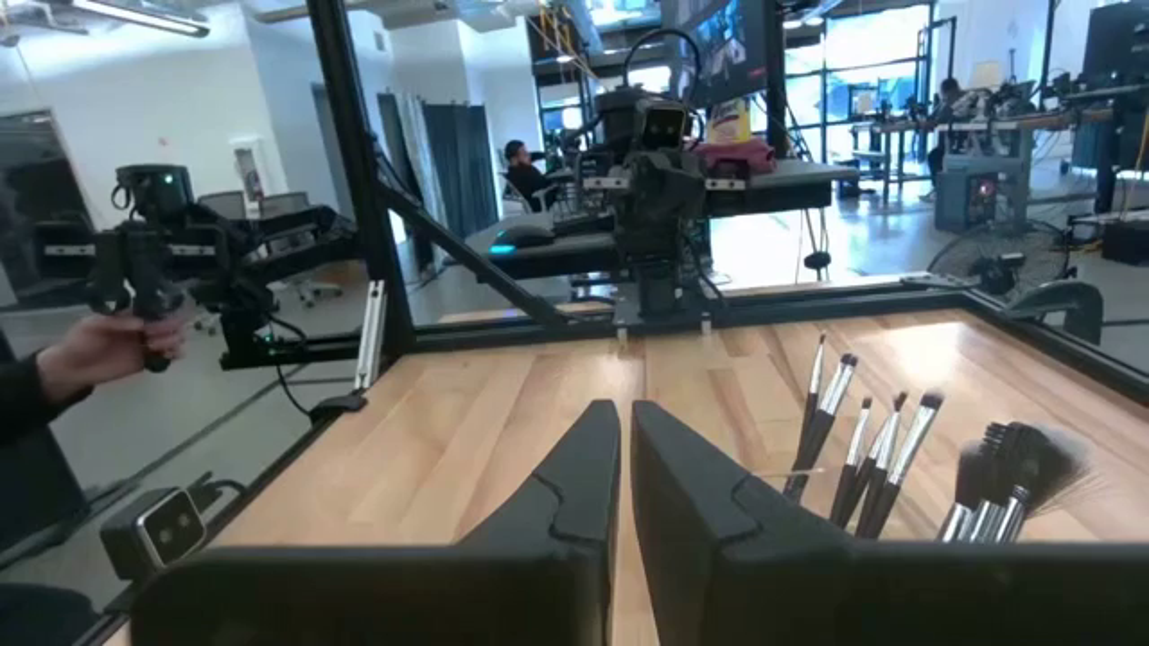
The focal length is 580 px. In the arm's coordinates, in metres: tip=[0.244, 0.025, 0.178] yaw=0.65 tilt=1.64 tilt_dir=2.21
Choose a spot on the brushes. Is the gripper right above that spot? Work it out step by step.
Brushes: pixel (848, 480)
Where the gripper would land: below the picture
Error right in the picture ≈ 0.114 m
Error up in the picture ≈ 0.152 m
Picture right, in the arm's axes = (cos(yaw), sin(yaw)) = (cos(0.65), sin(0.65)) = (0.796, 0.605)
Picture up, in the arm's axes = (-sin(yaw), cos(yaw)) = (-0.605, 0.796)
Move = error right × picture right + error up × picture up = 0.114 × (0.796, 0.605) + 0.152 × (-0.605, 0.796) = (-0.001, 0.190) m
Goal = tip + move = (0.244, 0.025) + (-0.001, 0.190) = (0.243, 0.215) m
Length of the move = √((-0.001)² + 0.190²) = 0.190 m
Lined up (within 0.02 m)? 0.190 ≥ 0.02, so no
